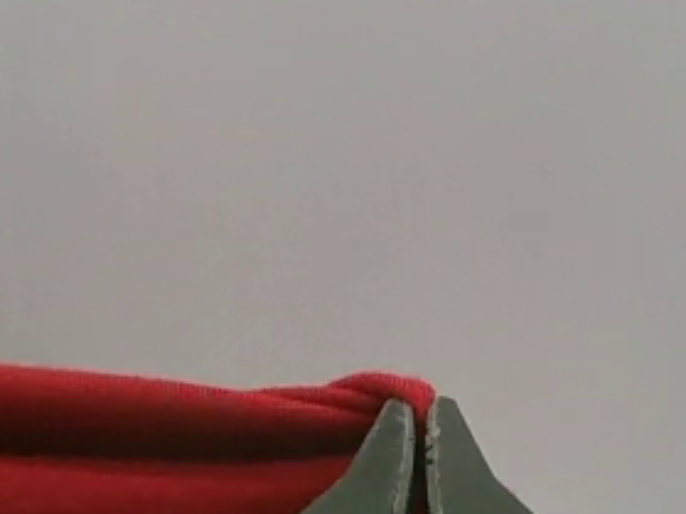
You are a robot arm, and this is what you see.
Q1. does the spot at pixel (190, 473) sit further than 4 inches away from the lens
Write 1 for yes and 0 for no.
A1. 1

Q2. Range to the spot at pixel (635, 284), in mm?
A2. 847 millimeters.

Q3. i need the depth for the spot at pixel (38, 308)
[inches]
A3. 40.2 inches.

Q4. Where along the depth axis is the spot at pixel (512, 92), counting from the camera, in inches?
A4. 32.3 inches.

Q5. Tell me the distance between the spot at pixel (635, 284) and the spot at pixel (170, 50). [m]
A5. 0.467 meters.

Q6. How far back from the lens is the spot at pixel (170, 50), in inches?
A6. 35.1 inches.

